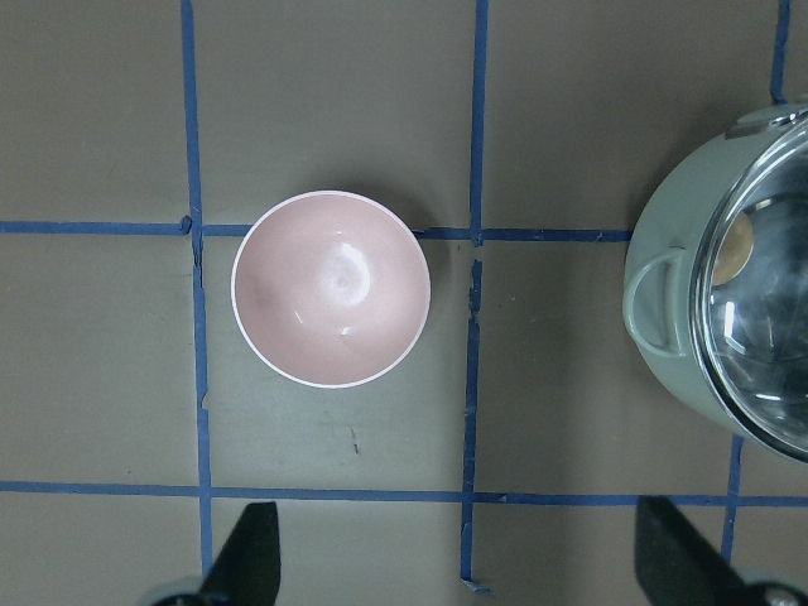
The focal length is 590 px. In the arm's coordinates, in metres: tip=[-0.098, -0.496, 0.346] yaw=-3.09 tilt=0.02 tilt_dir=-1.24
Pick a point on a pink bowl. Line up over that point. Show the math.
Pink bowl: at (330, 284)
Where the gripper would land: (426, 332)
Gap right in the picture ≈ -0.082 m
Gap up in the picture ≈ 0.044 m
Picture right, in the arm's axes = (cos(yaw), sin(yaw)) = (cos(-3.09), sin(-3.09)) = (-0.999, -0.052)
Picture up, in the arm's axes = (-sin(yaw), cos(yaw)) = (0.052, -0.999)
Move = gap right × picture right + gap up × picture up = -0.082 × (-0.999, -0.052) + 0.044 × (0.052, -0.999) = (0.084, -0.040) m
Target = tip + move = (-0.098, -0.496) + (0.084, -0.040) = (-0.014, -0.536) m
Length of the move = √(0.084² + (-0.040)²) = 0.093 m
Lined up before the move (within 0.02 m)? 0.093 ≥ 0.02, so no
